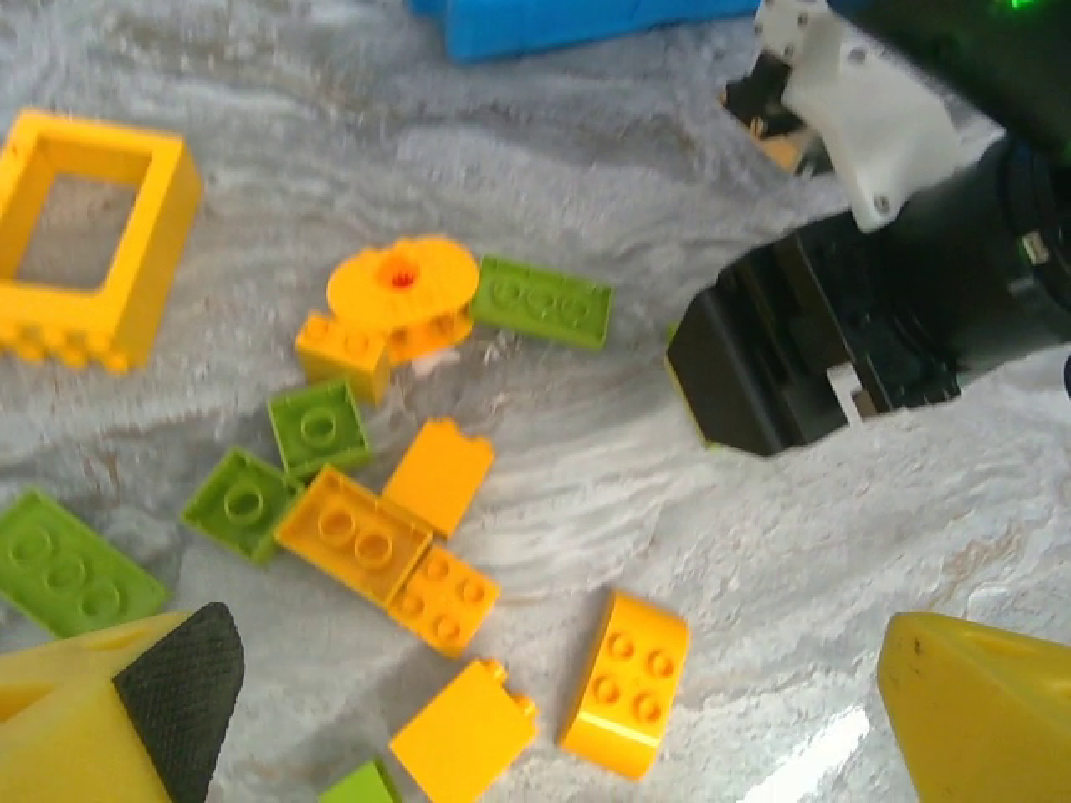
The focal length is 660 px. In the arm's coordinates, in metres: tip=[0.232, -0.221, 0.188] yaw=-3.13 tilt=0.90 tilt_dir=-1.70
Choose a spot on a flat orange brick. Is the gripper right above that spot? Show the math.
Flat orange brick: at (462, 730)
Spot straight below the gripper: (478, 683)
Offset right in the image ~ -0.004 m
Offset up in the image ~ -0.014 m
Image right, in the arm's axes = (cos(yaw), sin(yaw)) = (cos(-3.13), sin(-3.13)) = (-1.000, -0.012)
Image up, in the arm's axes = (-sin(yaw), cos(yaw)) = (0.012, -1.000)
Move = offset right * image right + offset up * image up = -0.004 * (-1.000, -0.012) + (-0.014) * (0.012, -1.000) = (0.004, 0.014) m
Goal = tip + move = (0.232, -0.221) + (0.004, 0.014) = (0.236, -0.207) m
Distance to move = sqrt(0.004**2 + 0.014**2) = 0.015 m
Lined up (within 0.02 m)? 0.015 < 0.02, so yes
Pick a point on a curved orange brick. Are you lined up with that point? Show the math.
Curved orange brick: at (626, 683)
Spot straight below the gripper: (478, 683)
Offset right in the image ~ 0.055 m
Offset up in the image ~ 0.001 m
Image right, in the arm's axes = (cos(yaw), sin(yaw)) = (cos(-3.13), sin(-3.13)) = (-1.000, -0.012)
Image up, in the arm's axes = (-sin(yaw), cos(yaw)) = (0.012, -1.000)
Move = offset right * image right + offset up * image up = 0.055 * (-1.000, -0.012) + 0.001 * (0.012, -1.000) = (-0.055, -0.002) m
Goal = tip + move = (0.232, -0.221) + (-0.055, -0.002) = (0.177, -0.223) m
Distance to move = sqrt((-0.055)**2 + (-0.002)**2) = 0.055 m
Lined up (within 0.02 m)? 0.055 >= 0.02, so no
